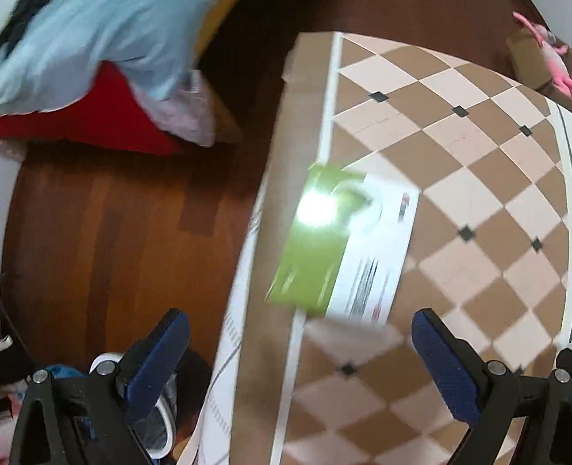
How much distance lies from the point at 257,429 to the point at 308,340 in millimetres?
99

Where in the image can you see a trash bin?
(155, 422)

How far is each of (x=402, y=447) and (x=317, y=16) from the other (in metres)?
1.15

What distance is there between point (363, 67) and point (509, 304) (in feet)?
0.84

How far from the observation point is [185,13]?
26.0 cm

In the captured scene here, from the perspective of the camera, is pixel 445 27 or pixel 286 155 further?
pixel 445 27

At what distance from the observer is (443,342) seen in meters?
0.08

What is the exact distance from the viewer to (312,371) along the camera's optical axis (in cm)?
19.1

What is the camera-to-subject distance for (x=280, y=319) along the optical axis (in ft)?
0.66

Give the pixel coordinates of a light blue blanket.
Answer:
[120, 19]

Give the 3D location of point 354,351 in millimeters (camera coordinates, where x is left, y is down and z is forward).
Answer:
(-51, 91, 188)

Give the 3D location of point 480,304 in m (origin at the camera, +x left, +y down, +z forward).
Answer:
(-0.155, 0.058, 0.172)

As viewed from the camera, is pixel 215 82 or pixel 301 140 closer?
pixel 301 140

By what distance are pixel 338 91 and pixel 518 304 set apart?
252mm

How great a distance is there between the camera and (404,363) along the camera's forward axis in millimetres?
178

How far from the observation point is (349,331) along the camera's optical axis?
7.52 inches

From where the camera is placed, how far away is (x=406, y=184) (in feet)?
0.65

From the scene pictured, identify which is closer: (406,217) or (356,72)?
(406,217)

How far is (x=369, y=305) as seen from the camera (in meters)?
0.14
